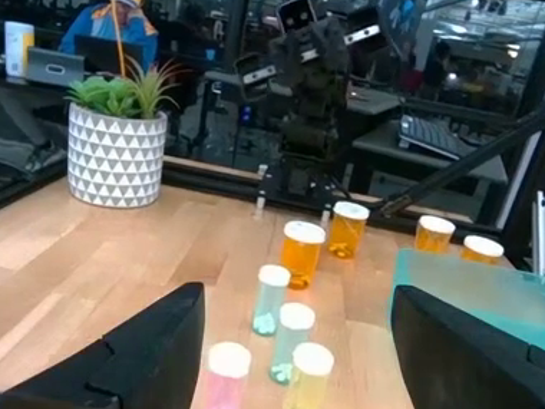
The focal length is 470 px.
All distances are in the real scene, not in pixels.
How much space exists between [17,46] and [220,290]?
1834 mm

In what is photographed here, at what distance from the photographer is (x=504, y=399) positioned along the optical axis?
0.214 ft

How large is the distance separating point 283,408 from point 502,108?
10.834 feet

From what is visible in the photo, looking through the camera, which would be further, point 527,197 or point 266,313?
point 527,197

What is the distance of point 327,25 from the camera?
55.3 centimetres

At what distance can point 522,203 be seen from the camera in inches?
30.12

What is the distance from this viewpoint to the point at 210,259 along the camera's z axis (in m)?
0.557

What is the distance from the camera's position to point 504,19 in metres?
2.988

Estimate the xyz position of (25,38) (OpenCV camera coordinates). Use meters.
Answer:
(-1.000, -0.670, 1.864)

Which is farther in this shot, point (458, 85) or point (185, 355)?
point (458, 85)

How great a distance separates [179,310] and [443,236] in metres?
0.597

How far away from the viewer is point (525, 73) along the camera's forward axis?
3103 mm

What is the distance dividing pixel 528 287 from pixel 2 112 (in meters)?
3.581

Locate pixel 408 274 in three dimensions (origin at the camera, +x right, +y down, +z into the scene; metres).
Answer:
(0.133, 0.070, 0.458)

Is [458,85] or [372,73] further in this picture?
[458,85]

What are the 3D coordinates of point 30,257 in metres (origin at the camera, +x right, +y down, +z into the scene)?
(-0.255, 0.056, 0.477)

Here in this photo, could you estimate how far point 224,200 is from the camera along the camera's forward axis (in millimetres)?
771

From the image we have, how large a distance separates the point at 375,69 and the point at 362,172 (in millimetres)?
595

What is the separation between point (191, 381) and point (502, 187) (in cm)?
112.3

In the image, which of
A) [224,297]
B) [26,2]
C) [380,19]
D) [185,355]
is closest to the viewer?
[185,355]

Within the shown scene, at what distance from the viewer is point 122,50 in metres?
2.072

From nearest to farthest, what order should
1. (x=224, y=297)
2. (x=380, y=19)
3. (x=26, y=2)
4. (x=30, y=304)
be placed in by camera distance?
1. (x=30, y=304)
2. (x=224, y=297)
3. (x=380, y=19)
4. (x=26, y=2)

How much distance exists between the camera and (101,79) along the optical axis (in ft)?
2.122
